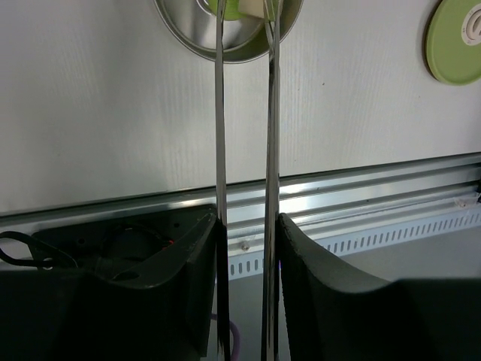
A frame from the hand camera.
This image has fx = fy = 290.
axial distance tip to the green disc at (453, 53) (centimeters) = 25.3
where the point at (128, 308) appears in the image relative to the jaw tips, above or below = below
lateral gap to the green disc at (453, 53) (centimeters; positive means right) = 24.0
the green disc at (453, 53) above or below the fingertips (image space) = above
